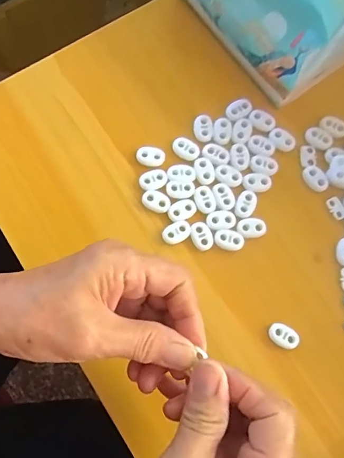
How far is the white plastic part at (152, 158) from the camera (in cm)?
33.8
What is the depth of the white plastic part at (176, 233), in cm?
32.5
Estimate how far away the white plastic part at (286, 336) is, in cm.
31.2
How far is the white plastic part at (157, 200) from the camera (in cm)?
33.1
